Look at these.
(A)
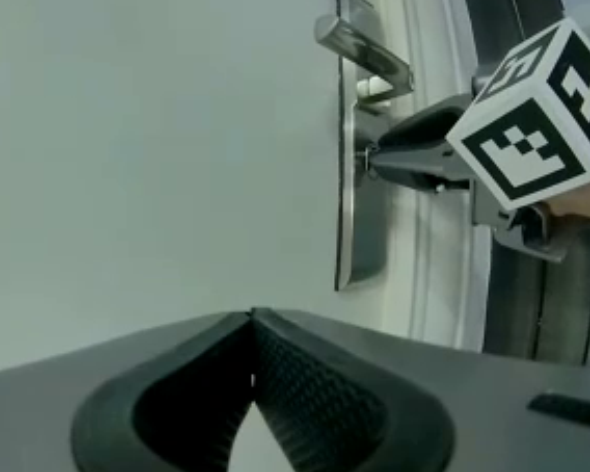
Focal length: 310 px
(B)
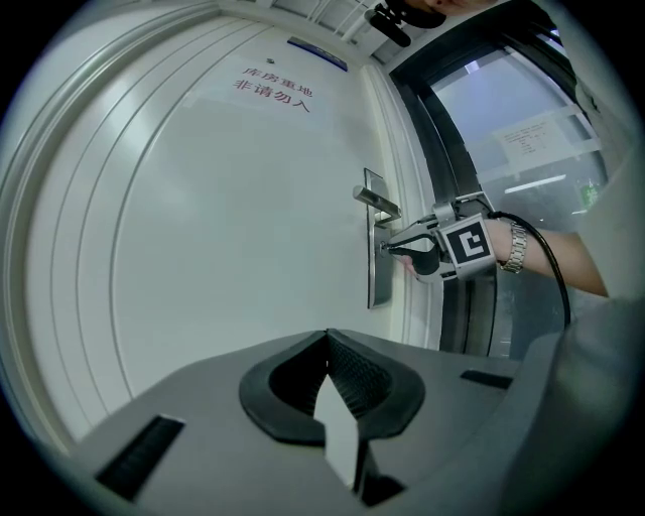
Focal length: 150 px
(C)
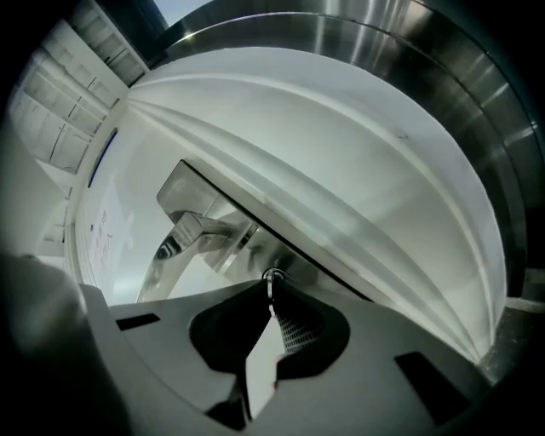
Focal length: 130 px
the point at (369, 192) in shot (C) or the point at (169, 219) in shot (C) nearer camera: The point at (369, 192) in shot (C)
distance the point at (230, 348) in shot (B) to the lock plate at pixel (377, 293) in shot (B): 28.5 cm
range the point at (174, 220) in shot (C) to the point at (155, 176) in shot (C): 10.1 cm
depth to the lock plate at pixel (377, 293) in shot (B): 31.2 cm
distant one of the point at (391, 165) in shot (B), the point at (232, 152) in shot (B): The point at (391, 165) in shot (B)
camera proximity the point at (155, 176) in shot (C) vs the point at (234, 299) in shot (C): The point at (234, 299) in shot (C)
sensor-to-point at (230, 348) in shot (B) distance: 17.2 cm
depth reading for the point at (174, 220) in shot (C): 13.9 cm
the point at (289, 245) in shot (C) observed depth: 11.6 cm
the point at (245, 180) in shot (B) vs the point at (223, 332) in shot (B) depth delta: 3.3 cm
